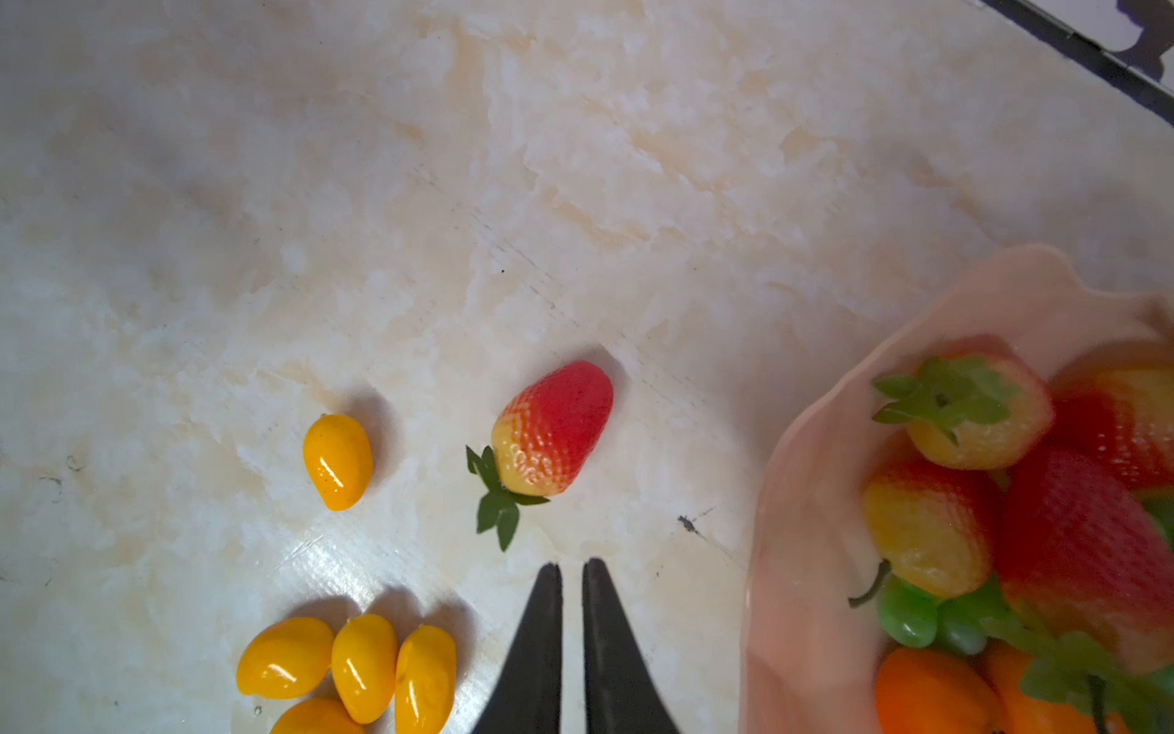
Vertical direction of the yellow-orange tomato seen at (336, 449) from the bowl seen at (1021, 301) in the frame: down
To reach the yellow-orange tomato seen at (336, 449), the strawberry seen at (976, 411) would have to move horizontally in the image, toward the left.
Measured along the camera's axes, the move that sends the bowl seen at (1021, 301) to where the strawberry seen at (976, 411) is comes to 26 mm to the left, 34 mm down and 10 mm back.
